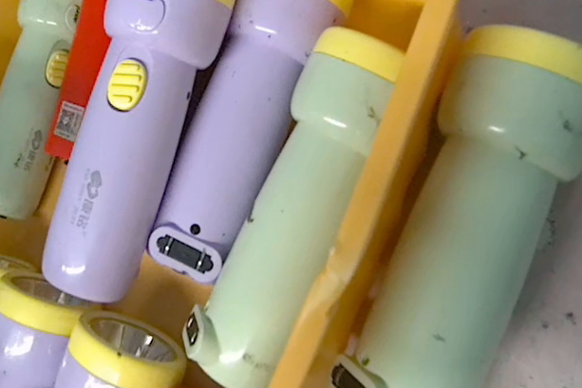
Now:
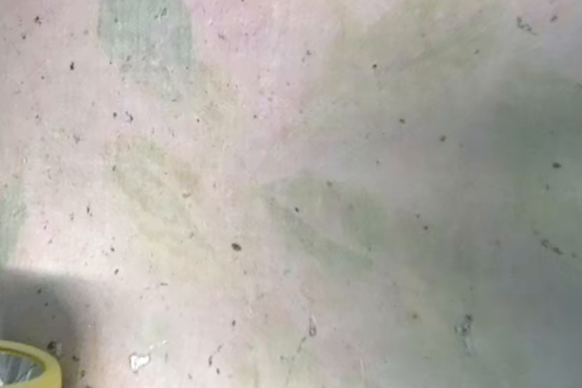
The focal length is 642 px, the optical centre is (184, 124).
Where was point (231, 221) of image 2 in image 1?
out of view
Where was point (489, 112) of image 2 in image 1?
out of view
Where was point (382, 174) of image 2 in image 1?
out of view
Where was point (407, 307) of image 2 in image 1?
out of view
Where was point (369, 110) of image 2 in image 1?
out of view
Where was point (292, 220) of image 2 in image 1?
out of view
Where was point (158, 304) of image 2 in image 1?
out of view
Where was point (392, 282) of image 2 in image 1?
out of view
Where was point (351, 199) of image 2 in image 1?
out of view
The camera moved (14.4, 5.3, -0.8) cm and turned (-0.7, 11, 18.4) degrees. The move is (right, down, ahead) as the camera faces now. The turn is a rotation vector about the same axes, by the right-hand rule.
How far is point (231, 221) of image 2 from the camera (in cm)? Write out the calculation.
Same point in image 1: out of view, so can't triangulate
Estimated depth ~ 18.4 cm
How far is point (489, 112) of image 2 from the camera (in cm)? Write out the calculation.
Same point in image 1: out of view, so can't triangulate
Estimated depth ~ 15.7 cm
